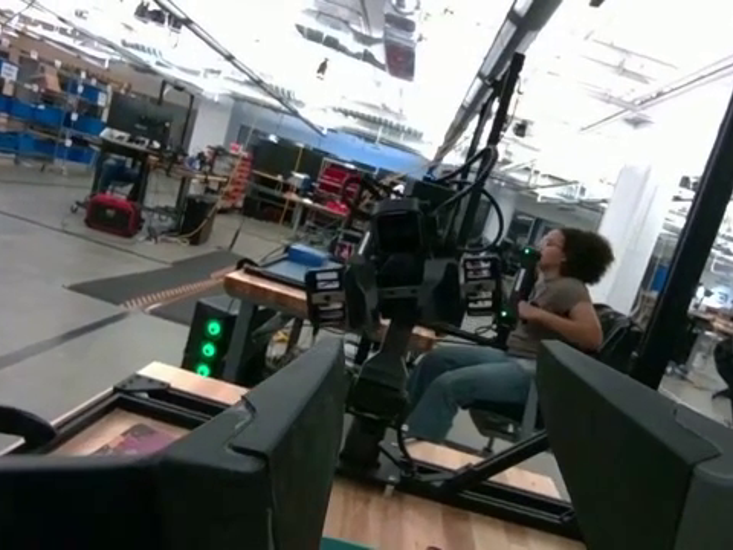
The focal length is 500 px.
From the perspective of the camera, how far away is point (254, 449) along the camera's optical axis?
0.062m

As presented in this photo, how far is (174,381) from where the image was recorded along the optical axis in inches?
34.02

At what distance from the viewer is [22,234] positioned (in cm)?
474.0

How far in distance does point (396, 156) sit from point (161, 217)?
9.150 feet

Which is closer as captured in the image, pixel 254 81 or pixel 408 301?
pixel 408 301

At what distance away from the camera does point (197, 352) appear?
2621 millimetres

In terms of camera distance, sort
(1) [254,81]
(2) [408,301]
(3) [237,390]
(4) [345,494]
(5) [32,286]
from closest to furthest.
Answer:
(2) [408,301] < (4) [345,494] < (3) [237,390] < (5) [32,286] < (1) [254,81]

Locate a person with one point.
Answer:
(530, 344)

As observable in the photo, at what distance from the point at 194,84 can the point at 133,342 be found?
372.9cm

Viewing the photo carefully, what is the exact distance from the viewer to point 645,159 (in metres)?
4.447

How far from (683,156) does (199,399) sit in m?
4.856

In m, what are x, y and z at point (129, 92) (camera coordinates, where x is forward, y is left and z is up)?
(5.726, 2.626, 2.032)

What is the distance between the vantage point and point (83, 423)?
67.9 cm

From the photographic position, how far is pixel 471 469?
727 millimetres

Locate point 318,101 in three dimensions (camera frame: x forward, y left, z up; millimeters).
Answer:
(5548, 519, 1921)

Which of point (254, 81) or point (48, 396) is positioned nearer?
point (48, 396)

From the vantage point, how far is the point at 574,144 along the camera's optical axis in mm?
4921

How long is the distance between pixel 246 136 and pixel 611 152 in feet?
13.144
